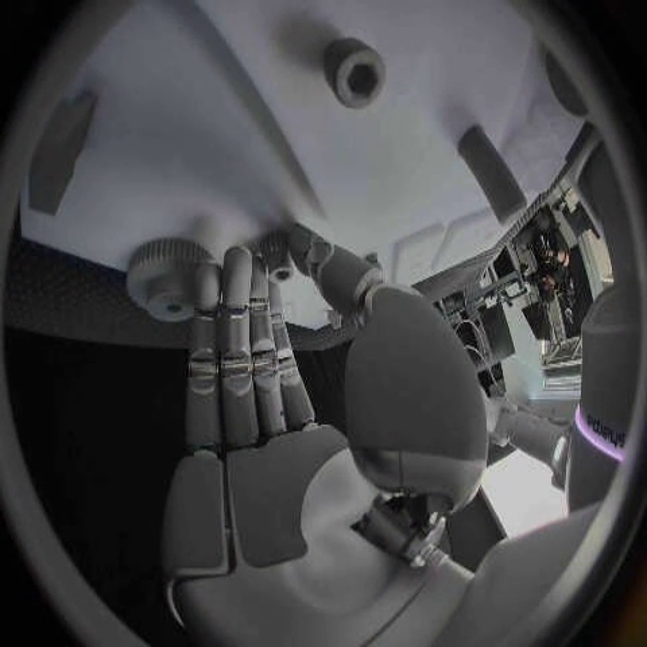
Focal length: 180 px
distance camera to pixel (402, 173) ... 8 cm
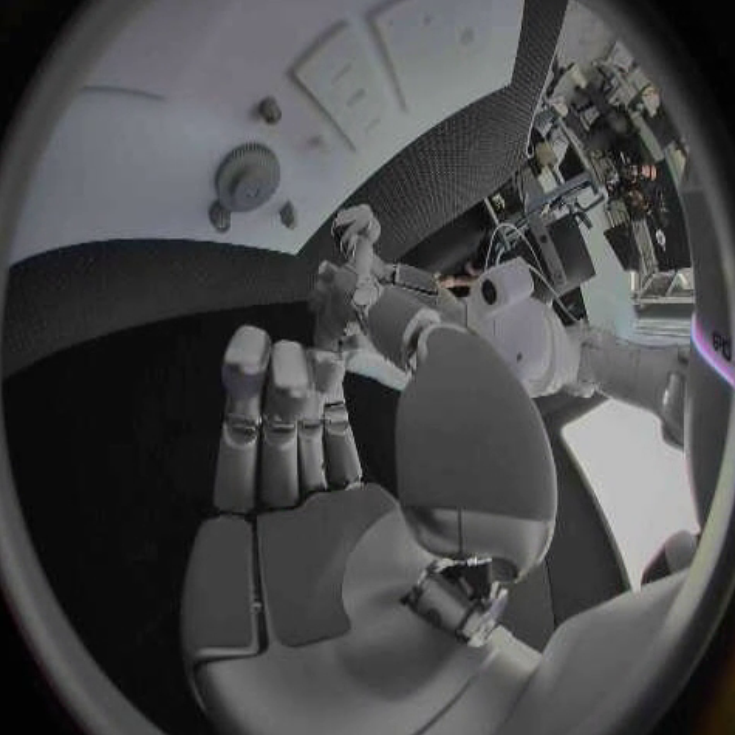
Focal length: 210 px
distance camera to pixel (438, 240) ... 113 cm
